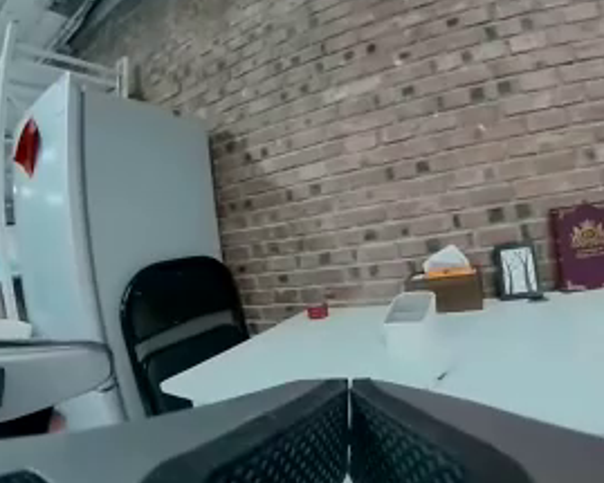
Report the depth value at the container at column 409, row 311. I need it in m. 0.755
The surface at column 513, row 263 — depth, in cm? 81.6
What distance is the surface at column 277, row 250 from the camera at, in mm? 1266
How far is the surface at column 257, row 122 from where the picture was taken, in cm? 126.2
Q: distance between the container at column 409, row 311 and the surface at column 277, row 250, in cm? 62.6
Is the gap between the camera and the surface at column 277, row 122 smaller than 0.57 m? no
